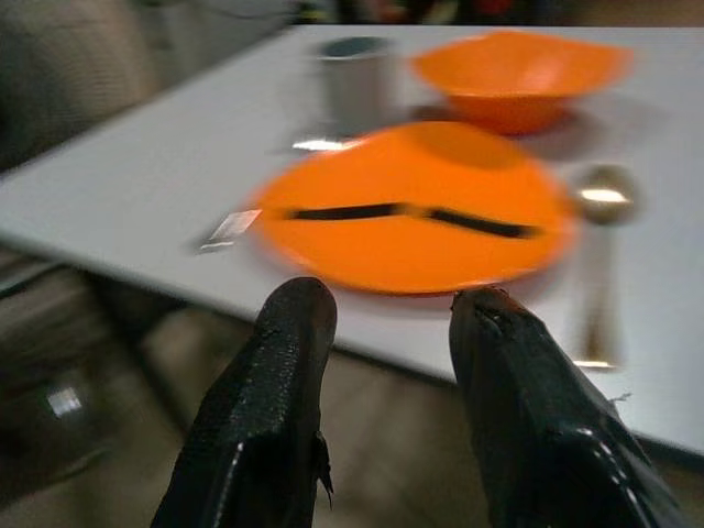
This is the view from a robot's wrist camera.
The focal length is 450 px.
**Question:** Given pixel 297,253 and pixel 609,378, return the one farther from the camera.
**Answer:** Pixel 297,253

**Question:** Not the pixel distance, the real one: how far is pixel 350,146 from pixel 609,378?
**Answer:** Approx. 0.274 meters

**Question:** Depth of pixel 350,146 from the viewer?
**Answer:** Approx. 0.397 meters

